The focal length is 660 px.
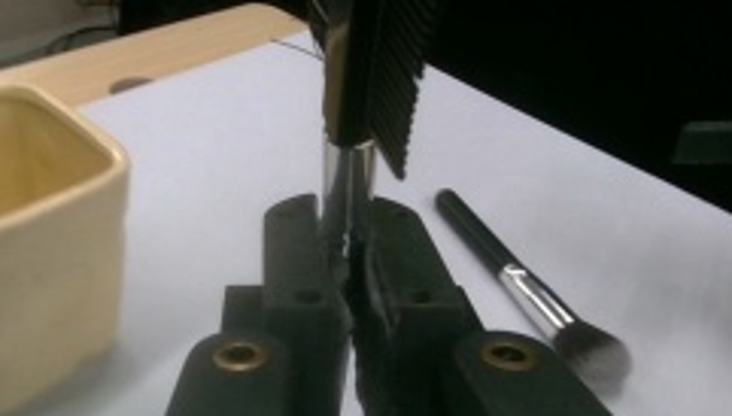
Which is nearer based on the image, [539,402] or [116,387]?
[539,402]

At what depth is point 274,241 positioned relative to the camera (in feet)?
0.302

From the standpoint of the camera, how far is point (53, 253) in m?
0.221

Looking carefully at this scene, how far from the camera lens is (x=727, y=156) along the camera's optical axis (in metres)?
0.409

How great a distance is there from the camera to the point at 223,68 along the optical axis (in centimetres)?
53.8

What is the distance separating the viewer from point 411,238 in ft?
0.316

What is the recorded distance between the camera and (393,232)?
0.318 feet

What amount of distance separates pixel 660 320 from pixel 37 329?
37.0 centimetres

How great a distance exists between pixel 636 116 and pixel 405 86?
949 mm

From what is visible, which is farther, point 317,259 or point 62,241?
point 62,241

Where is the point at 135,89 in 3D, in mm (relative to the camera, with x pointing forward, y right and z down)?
(477, -174, -90)

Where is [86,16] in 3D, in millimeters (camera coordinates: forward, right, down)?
(1860, -831, -572)

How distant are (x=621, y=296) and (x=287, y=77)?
0.304 meters

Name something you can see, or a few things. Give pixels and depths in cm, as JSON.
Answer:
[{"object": "black comb", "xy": [369, 4], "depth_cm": 7.7}]

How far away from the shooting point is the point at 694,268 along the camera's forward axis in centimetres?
49.8

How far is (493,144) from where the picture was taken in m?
0.561

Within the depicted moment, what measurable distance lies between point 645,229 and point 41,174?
427mm

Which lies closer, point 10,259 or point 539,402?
point 539,402
